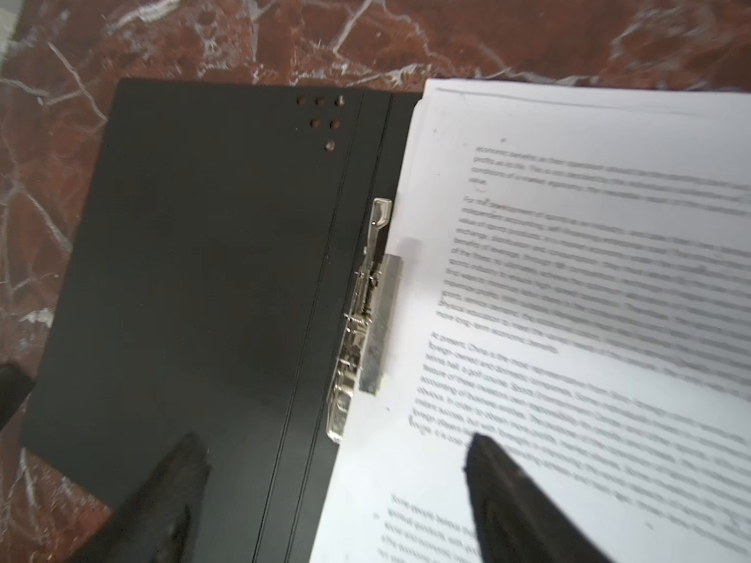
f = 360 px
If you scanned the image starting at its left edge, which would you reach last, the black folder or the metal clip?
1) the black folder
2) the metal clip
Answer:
2
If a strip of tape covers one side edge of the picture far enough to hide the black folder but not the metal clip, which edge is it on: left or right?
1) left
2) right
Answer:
1
